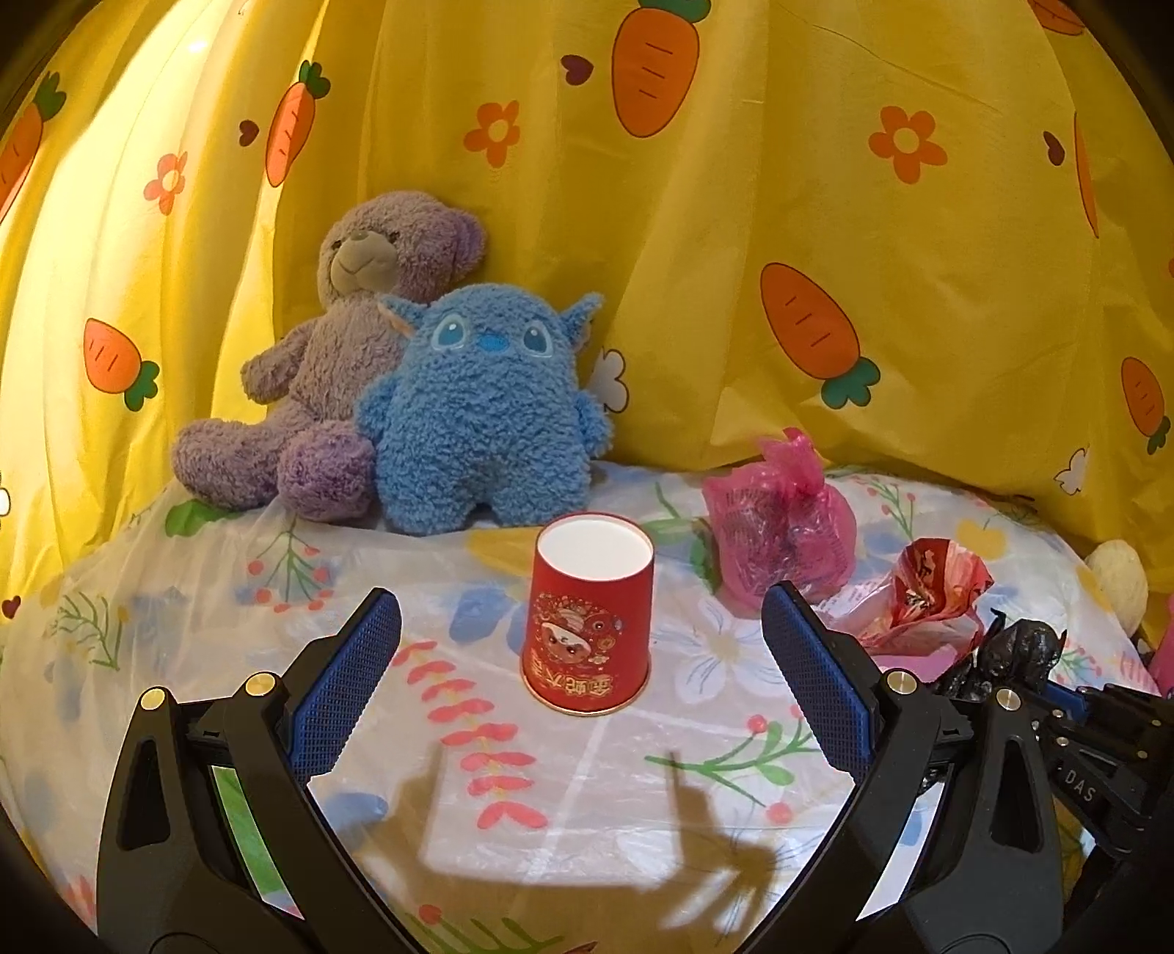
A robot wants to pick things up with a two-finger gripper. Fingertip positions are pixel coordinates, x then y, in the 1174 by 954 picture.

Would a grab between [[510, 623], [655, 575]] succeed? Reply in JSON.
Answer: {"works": true}

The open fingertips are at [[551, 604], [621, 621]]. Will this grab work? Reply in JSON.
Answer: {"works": false, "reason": "too_narrow"}

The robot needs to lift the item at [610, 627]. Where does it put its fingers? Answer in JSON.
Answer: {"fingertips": [[508, 594], [671, 608]]}

